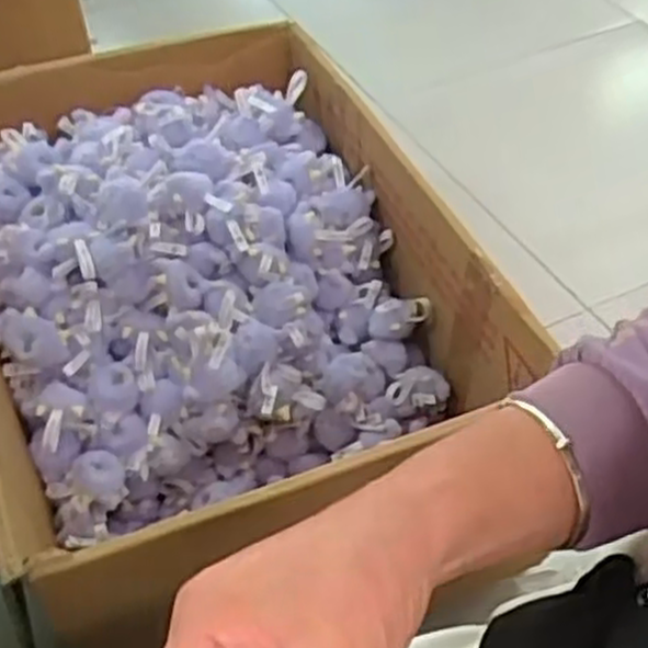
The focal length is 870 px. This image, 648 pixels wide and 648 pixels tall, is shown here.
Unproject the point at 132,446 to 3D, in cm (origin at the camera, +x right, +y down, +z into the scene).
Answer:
(-19.5, 12.6, 89.6)

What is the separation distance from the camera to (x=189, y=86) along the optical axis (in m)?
1.17

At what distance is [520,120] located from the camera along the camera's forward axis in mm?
1602

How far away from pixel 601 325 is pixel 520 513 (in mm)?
851

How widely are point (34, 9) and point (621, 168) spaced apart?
1.10m

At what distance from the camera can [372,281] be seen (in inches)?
39.59

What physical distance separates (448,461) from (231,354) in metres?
0.58

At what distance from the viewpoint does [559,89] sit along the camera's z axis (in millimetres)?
1597

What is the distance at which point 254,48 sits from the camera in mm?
1145

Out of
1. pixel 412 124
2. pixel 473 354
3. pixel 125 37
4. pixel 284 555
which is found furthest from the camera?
pixel 125 37

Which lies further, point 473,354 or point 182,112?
point 182,112

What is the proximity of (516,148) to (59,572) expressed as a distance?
1251 millimetres

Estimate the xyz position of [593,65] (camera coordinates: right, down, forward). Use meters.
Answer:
(0.493, -0.472, 1.592)

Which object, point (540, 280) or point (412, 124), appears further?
point (412, 124)

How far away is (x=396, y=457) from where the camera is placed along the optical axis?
673 millimetres

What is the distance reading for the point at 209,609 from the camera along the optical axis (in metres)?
0.29

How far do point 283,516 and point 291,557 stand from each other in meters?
0.36

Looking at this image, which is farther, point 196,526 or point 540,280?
point 540,280

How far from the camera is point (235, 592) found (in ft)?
0.96

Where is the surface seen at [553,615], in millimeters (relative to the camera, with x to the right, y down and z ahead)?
(104, 132, 386)

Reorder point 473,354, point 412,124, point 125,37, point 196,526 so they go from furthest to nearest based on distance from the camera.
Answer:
point 125,37
point 412,124
point 473,354
point 196,526

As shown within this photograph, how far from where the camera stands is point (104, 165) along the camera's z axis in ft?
3.25

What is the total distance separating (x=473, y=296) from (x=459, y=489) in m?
0.56
